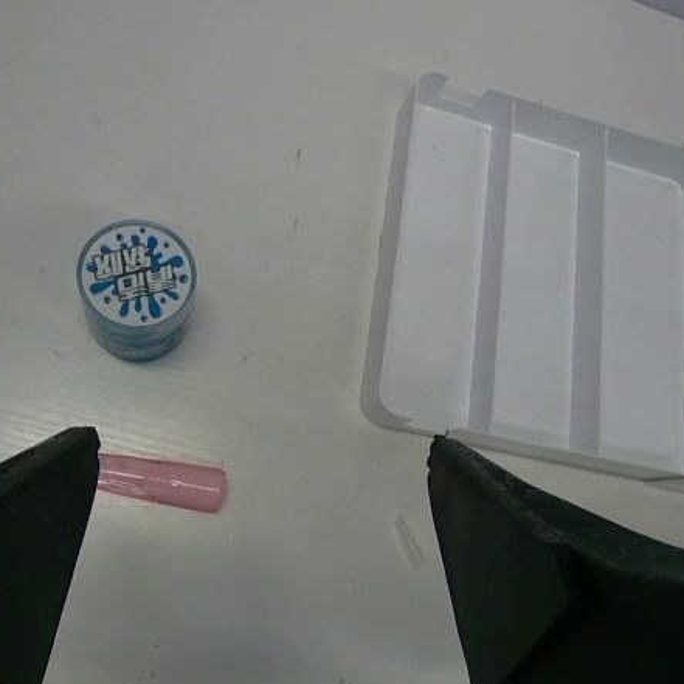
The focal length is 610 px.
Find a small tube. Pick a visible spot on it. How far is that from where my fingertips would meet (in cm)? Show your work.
Where the fingertips would meet: at (258, 446), depth ~ 14.9 cm
Small tube: at (171, 484), depth ~ 36.7 cm
Ahead = object depth - fingertip depth = 36.7 - 14.9 = 21.8 cm
Right of the fingertips ~ -6.2 cm
Down from the fingertips ~ 4.8 cm
Total distance = sqrt(ahead**2 + right**2 + down**2) = sqrt(21.8**2 + (-6.2)**2 + 4.8**2) = 23.2 cm
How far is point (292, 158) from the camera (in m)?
0.441
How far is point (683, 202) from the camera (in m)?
0.507
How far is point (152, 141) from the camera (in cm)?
42.0
